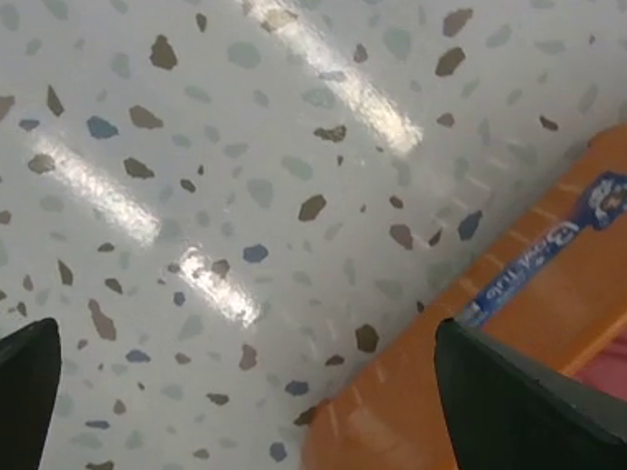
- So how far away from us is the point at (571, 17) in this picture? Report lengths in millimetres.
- The point at (571, 17) sits about 402 millimetres away.
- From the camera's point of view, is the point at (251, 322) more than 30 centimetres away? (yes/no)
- yes
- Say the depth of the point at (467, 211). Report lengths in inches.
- It's 16.8 inches away.
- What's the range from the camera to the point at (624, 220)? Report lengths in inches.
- Around 12.5 inches.
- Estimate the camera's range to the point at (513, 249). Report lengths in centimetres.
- About 38.1 centimetres.
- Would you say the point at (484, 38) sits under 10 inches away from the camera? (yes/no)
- no
